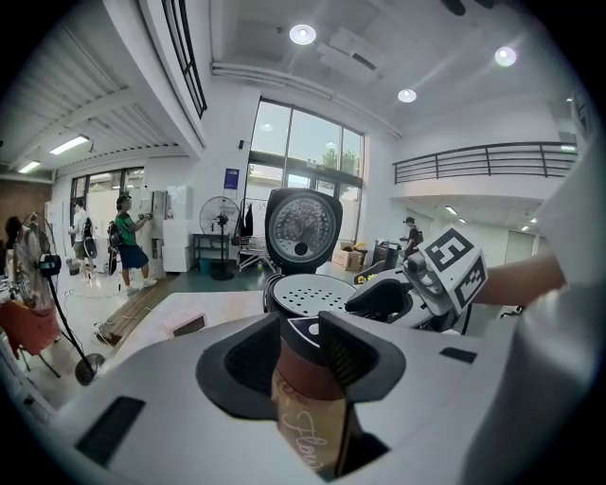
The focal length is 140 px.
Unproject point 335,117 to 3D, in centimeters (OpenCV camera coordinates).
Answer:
(114.7, -392.8, 358.2)

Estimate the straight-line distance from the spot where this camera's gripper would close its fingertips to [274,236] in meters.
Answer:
0.34

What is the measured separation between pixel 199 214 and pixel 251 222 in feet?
3.83

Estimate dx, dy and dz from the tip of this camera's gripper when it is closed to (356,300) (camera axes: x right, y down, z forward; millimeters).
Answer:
(84, 40, 102)

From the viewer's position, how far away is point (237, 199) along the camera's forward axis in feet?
9.65

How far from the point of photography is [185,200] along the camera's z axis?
89.58 inches

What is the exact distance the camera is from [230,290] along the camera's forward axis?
2077 millimetres

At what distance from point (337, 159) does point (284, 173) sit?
1.81m

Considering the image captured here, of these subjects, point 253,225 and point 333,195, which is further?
point 333,195

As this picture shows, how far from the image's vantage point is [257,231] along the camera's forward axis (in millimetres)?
3378

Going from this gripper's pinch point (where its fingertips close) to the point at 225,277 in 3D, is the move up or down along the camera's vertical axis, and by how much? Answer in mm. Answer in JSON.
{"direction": "down", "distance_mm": 566}

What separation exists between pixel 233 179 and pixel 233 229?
3.657 ft

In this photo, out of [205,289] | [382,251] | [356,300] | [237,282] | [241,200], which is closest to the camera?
[356,300]

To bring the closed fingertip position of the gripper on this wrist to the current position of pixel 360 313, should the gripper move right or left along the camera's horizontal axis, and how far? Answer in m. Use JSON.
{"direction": "right", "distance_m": 0.094}

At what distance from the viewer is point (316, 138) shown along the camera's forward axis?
3613mm

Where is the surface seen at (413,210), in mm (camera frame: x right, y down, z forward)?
(4833, -1357, 5050)

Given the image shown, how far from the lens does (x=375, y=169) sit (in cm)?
418.5

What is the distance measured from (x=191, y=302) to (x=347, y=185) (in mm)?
4677

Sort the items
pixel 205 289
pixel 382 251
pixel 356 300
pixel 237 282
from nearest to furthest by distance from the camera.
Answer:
pixel 356 300
pixel 205 289
pixel 237 282
pixel 382 251

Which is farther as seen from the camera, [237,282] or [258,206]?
[258,206]

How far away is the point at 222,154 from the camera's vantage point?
265.7 centimetres

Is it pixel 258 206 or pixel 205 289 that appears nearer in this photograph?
pixel 205 289

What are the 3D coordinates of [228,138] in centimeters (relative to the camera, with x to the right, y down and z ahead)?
(-159.2, -235.7, 262.7)

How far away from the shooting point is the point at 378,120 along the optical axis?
137.28 inches

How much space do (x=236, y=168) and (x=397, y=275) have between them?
3489 mm

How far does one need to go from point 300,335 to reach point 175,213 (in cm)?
323.1

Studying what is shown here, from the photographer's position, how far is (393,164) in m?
4.37
